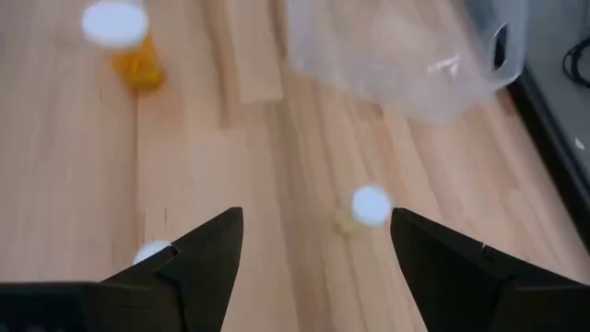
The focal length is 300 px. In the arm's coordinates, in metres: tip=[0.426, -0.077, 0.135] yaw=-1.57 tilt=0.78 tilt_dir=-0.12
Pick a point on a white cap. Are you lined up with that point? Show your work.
White cap: pixel (115, 21)
Going straight down, the gripper lands at: (285, 260)
Gap right in the image ≈ -0.135 m
Gap up in the image ≈ 0.158 m
Image right, in the arm's axes = (cos(yaw), sin(yaw)) = (cos(-1.57), sin(-1.57)) = (0.001, -1.000)
Image up, in the arm's axes = (-sin(yaw), cos(yaw)) = (1.000, 0.001)
Move = gap right × image right + gap up × image up = -0.135 × (0.001, -1.000) + 0.158 × (1.000, 0.001) = (0.158, 0.135) m
Goal = tip + move = (0.426, -0.077) + (0.158, 0.135) = (0.584, 0.058) m
Length of the move = √(0.158² + 0.135²) = 0.208 m
Lined up (within 0.02 m)? 0.208 ≥ 0.02, so no
